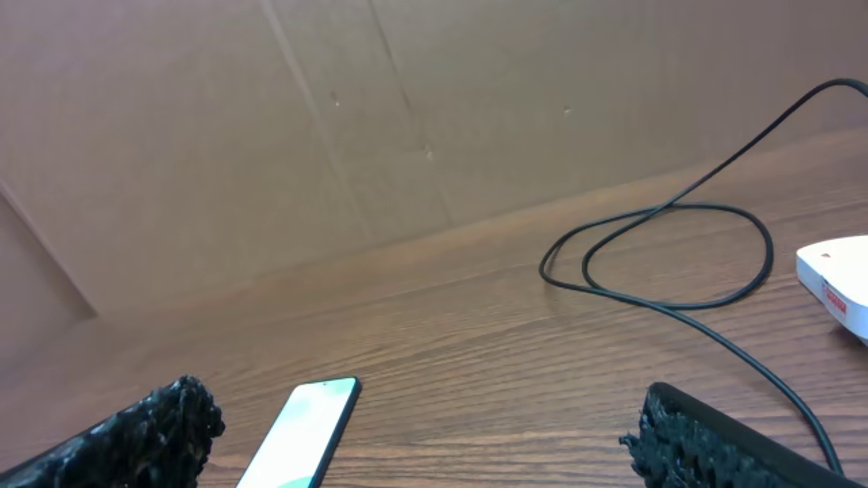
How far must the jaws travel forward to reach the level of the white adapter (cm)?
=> 19.7 centimetres
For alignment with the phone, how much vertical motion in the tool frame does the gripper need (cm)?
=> down by 23.1 centimetres
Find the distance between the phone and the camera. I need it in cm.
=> 36.1 centimetres
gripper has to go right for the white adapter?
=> yes
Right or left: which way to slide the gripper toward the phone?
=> left
